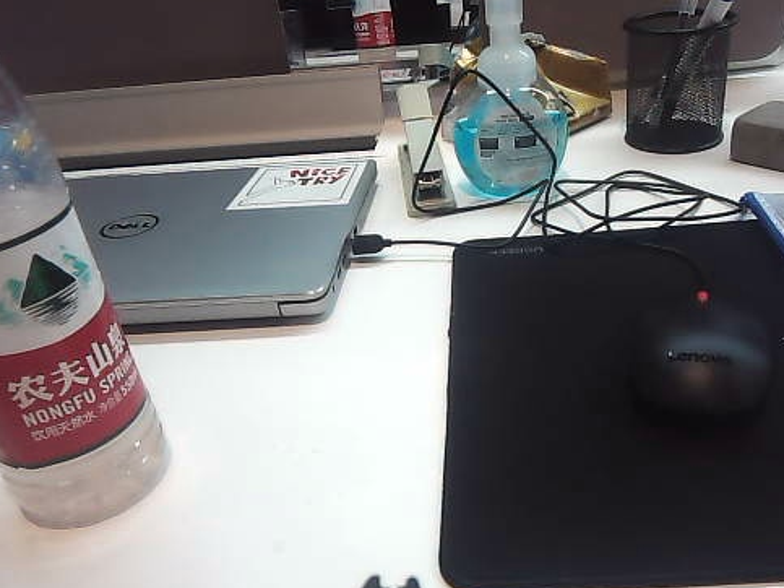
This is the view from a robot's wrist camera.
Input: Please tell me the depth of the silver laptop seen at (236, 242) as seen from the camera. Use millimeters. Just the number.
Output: 486
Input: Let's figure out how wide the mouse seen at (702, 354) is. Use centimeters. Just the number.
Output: 5.8
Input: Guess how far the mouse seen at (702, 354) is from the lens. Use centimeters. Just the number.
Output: 32.2
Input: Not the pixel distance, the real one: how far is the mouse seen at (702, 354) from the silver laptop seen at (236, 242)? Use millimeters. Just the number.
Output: 309
